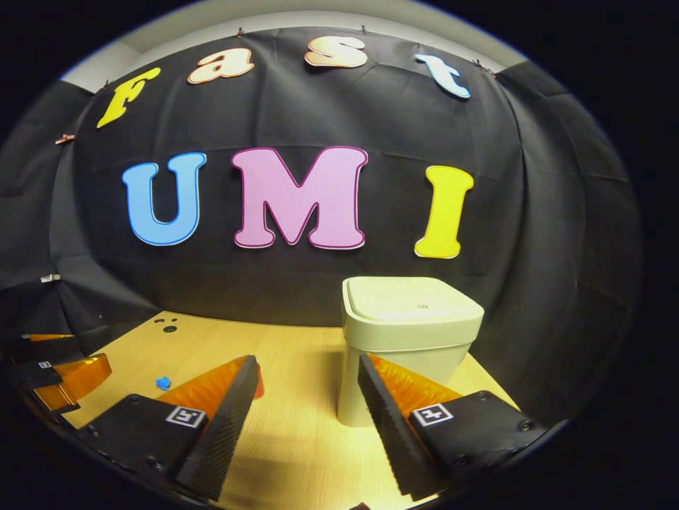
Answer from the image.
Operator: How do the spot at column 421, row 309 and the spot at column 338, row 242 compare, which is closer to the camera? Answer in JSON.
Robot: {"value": "spot at column 421, row 309"}
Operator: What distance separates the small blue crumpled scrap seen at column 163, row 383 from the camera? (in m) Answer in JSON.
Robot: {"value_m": 0.330}
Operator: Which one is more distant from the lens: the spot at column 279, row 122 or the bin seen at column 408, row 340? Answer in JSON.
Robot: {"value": "spot at column 279, row 122"}
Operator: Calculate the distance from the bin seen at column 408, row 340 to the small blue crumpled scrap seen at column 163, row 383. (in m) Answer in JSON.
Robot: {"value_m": 0.556}
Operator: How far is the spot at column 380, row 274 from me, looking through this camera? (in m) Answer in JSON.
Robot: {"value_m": 0.652}
